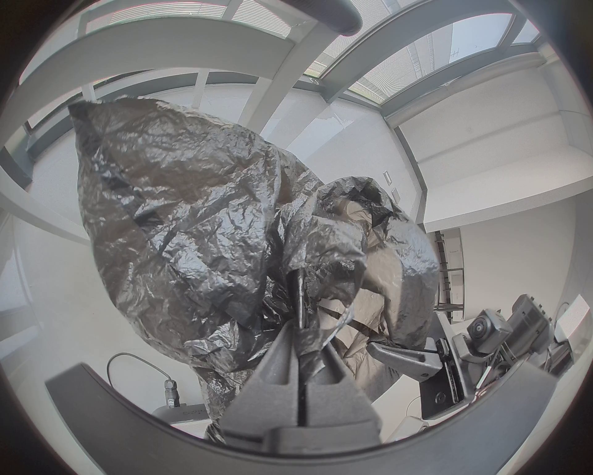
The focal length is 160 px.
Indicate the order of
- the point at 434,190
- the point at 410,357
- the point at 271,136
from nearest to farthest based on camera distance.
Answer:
the point at 410,357, the point at 271,136, the point at 434,190

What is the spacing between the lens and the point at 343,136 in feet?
2.78

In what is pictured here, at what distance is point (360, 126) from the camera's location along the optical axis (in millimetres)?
1037

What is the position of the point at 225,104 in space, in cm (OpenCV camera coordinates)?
(-25.8, -48.5, 44.1)

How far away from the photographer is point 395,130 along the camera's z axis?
179.8 centimetres

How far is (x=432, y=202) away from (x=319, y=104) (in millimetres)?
1694

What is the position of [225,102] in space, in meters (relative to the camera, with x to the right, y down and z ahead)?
(-0.260, -0.500, 0.442)

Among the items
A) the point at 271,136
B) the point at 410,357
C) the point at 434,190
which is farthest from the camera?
the point at 434,190

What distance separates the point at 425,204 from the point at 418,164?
0.76 m

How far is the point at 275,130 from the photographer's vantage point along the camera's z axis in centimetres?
55.9

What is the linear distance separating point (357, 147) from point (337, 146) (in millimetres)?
244

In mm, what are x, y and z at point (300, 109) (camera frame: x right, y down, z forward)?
(17, -651, 665)

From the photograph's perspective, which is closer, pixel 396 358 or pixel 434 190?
pixel 396 358

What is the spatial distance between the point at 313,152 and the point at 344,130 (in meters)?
0.44

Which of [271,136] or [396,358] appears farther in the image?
[271,136]

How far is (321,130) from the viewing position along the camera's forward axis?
730 millimetres

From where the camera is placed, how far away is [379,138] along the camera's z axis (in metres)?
1.25

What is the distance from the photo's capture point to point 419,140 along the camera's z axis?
1.66m

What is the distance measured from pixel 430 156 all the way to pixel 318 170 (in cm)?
222.4

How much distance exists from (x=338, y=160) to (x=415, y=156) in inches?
79.57

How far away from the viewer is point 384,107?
4.880ft

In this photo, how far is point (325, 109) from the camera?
80.2 centimetres
